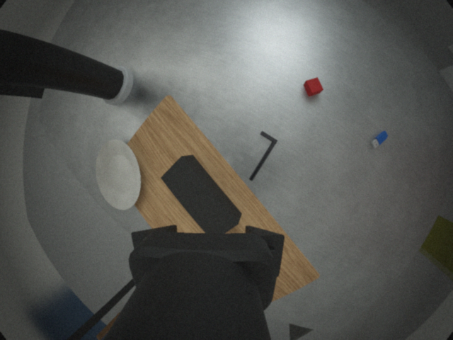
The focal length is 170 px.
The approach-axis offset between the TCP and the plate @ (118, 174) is 177 mm.
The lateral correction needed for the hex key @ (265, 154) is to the right.
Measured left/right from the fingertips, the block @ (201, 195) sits 20 mm to the left.
